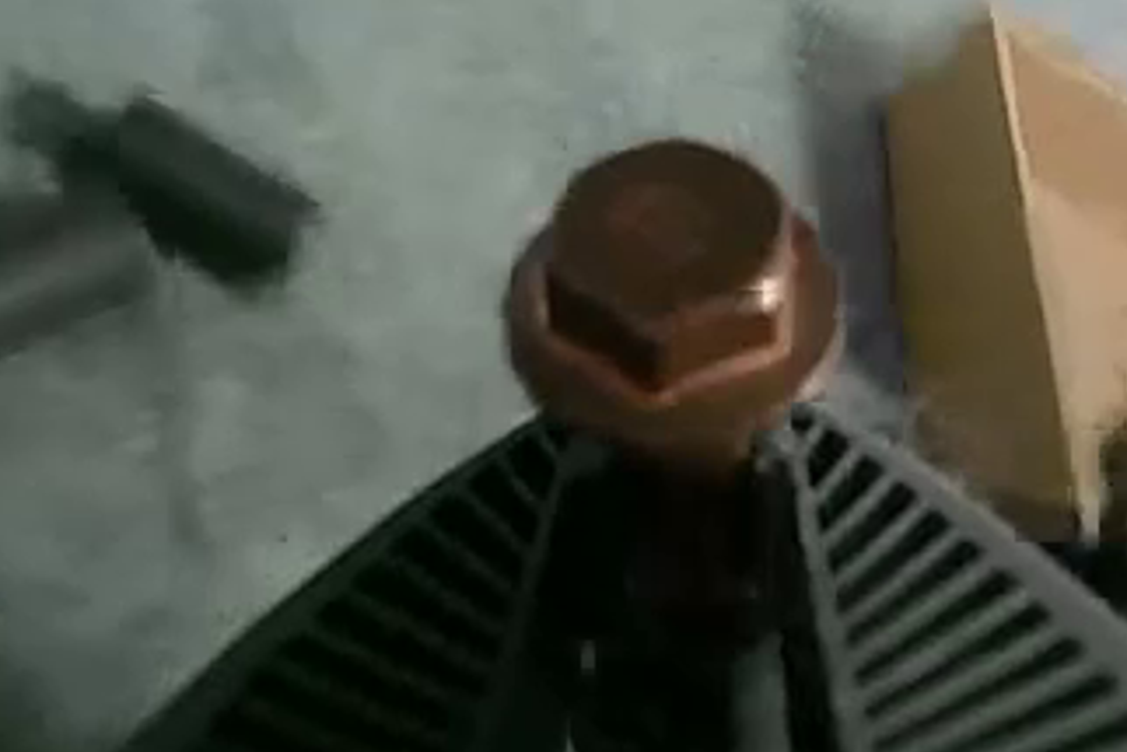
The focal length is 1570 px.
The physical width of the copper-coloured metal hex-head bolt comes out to two centimetres.
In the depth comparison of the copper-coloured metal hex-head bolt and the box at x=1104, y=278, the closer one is the copper-coloured metal hex-head bolt.
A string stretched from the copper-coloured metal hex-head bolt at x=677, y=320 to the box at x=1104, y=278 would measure thirty-two centimetres.
